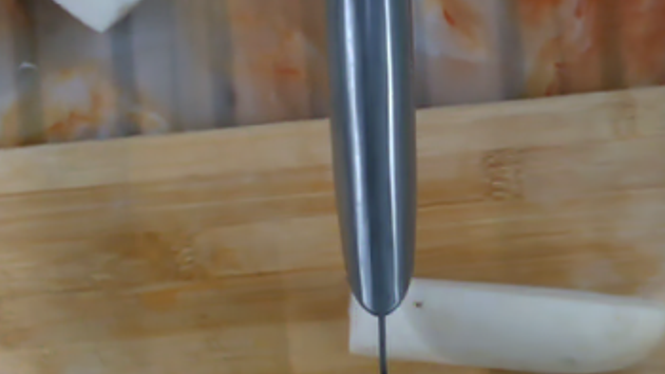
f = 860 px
(1) the depth at the point at [475, 18]? Round it.
Solution: 35 centimeters
(2) Distance of the point at [470, 16] relative to the point at [608, 190]? Round it.
Solution: 9 centimeters
(3) How much distance separates the camera from the point at [470, 16]? Round it.
Solution: 35 centimeters
